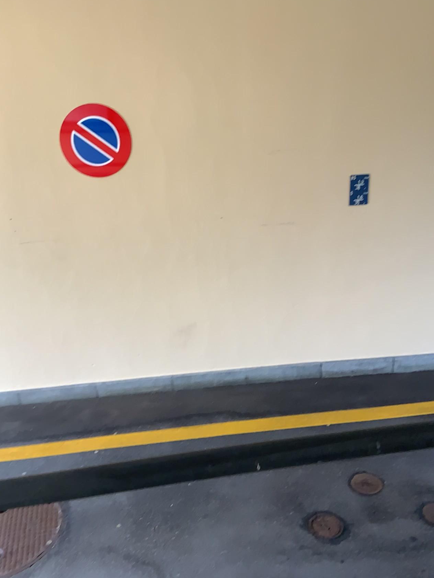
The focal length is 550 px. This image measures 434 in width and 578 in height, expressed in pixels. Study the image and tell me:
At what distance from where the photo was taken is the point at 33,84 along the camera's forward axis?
12.2ft

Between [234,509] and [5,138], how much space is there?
2900mm

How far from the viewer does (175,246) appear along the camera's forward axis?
4.20 metres

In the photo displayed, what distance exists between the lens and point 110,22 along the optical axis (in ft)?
11.9

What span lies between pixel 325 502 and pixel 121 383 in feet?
6.42

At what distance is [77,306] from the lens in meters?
4.29

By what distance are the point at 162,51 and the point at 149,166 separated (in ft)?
2.54

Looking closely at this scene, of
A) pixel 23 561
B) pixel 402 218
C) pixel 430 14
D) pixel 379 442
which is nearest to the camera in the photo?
pixel 379 442

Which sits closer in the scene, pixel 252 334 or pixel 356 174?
pixel 356 174

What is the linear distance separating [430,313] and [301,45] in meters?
2.33

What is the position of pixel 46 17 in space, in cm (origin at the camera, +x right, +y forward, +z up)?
(-111, 358, 177)

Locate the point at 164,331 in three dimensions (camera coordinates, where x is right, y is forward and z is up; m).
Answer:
(-0.42, 4.43, -0.35)

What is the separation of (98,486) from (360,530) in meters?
2.73

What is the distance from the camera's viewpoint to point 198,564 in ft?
9.41

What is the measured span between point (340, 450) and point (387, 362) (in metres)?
4.01

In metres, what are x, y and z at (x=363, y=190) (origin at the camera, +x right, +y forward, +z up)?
(1.10, 4.15, 0.74)

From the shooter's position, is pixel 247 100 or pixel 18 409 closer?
pixel 247 100

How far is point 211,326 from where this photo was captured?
4445 mm

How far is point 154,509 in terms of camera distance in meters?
3.27

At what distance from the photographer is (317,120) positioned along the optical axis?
3.95 metres

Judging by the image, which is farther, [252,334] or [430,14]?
[252,334]

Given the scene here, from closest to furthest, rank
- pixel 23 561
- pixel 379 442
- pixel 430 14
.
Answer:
pixel 379 442, pixel 23 561, pixel 430 14

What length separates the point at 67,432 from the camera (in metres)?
4.17
